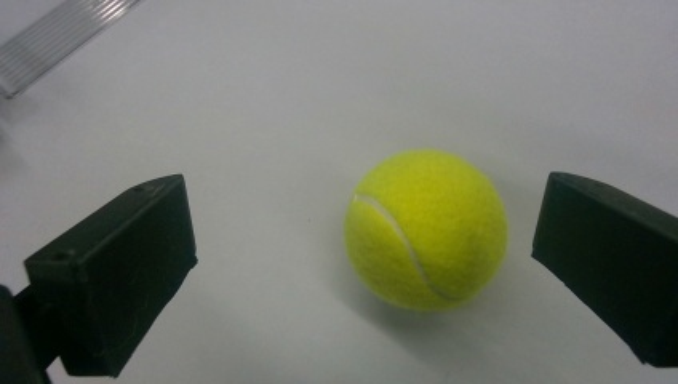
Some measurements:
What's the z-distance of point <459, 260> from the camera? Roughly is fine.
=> About 12 cm.
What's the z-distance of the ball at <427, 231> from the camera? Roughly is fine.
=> About 12 cm.
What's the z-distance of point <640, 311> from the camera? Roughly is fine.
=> About 6 cm.
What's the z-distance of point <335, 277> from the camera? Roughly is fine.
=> About 18 cm.
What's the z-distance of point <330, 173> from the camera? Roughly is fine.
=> About 21 cm.
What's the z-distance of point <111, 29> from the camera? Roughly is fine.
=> About 34 cm.
